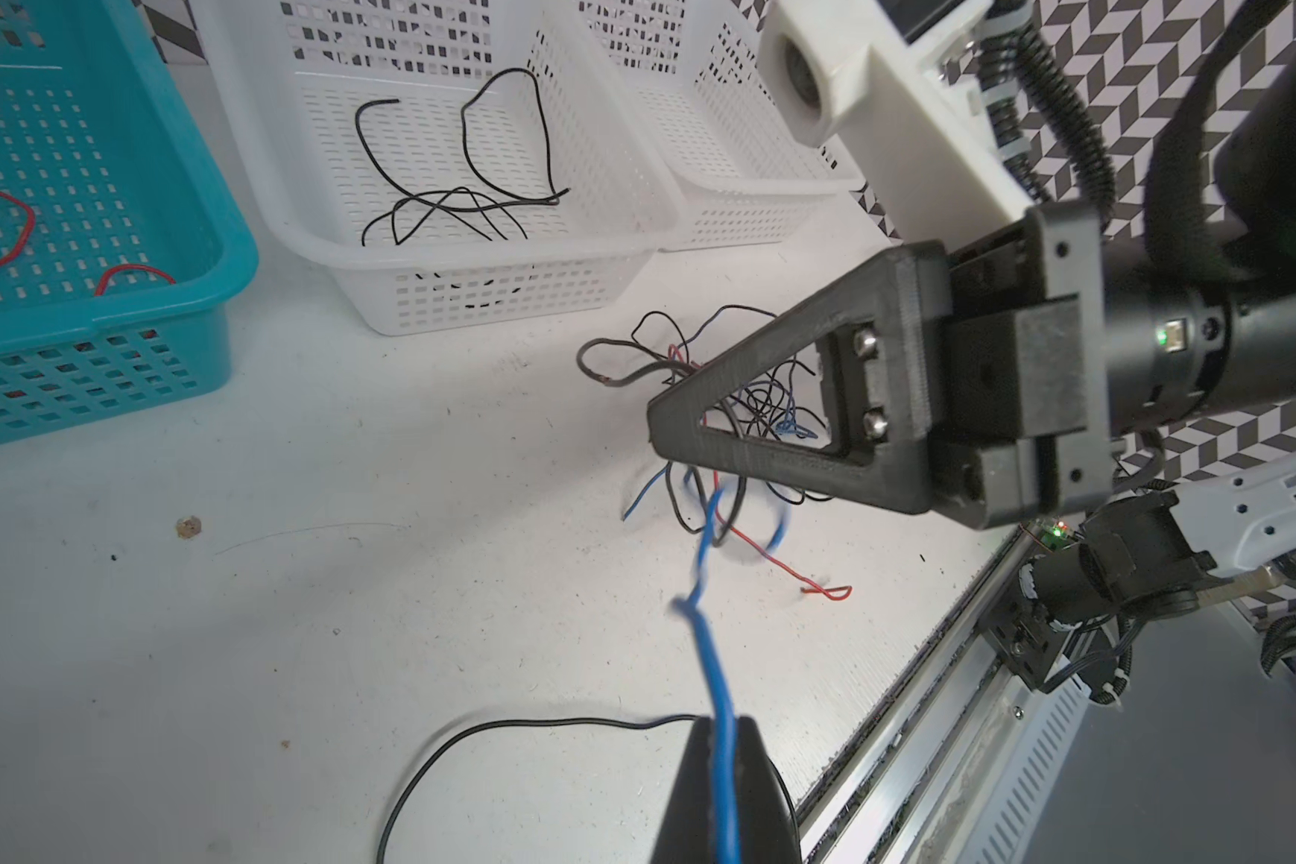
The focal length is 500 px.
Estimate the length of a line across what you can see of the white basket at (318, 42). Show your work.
Actual span ≈ 27.5 cm
Opposite edges: (242, 158), (630, 106)
Span in the image = sqrt((630 - 242)^2 + (158 - 106)^2) = 391 px
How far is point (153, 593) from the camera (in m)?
0.26
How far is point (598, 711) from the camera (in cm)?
30.8
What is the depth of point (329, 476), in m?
0.32
